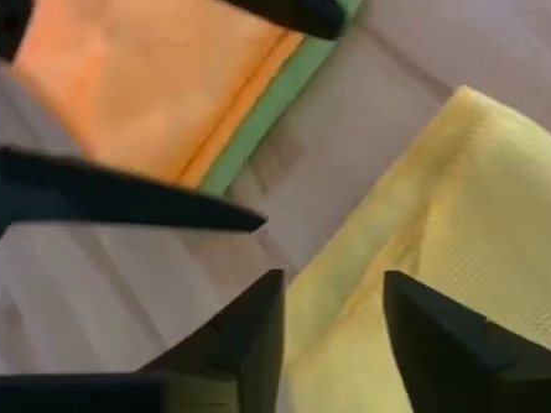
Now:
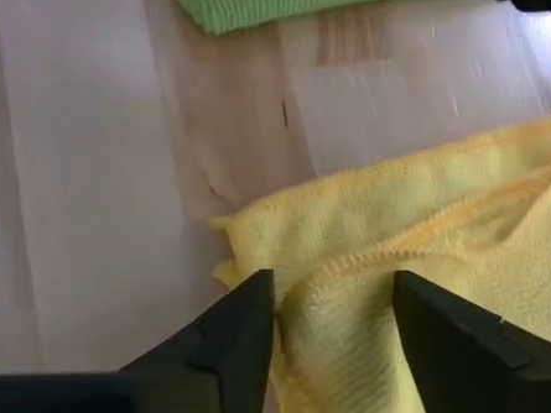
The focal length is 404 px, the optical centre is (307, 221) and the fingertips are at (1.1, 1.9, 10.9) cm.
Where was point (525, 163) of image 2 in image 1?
[431, 172]
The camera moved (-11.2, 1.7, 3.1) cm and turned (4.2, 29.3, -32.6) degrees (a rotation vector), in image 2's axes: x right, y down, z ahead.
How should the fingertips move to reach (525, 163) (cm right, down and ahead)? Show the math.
Same point in image 1: (431, 172)
Lens distortion: small
Without the rotation = (431, 172) rotated by (-4.2, -29.3, 32.6) degrees = (229, 217)
Shift in x = 229 − 525 = -296 px
Pixels from centre = 229 − 307 = -78 px
Depth = (focal length × move right − pixels from centre × move ahead) ÷ shift = (404 × (-11.2) − (-78) × 3.1) ÷ (-296) = (-4524.8 − (-241.8)) ÷ (-296) = -4283 ÷ (-296) = 14.5 cm
Right of the camera = (x − centre x) × depth ÷ focal length = (525 − 307) × 14.5 ÷ 404 = 7.8 cm
Down from the camera = (y − centre y) × depth ÷ focal length = (163 − 221) × 14.5 ÷ 404 = -2.1 cm
Offset = (right, down, depth) − fingertips = (7.8, -2.1, 14.5) − (1.1, 1.9, 10.9) = (6.7, -4.0, 3.6) cm
Is that point where the fingertips would close? no
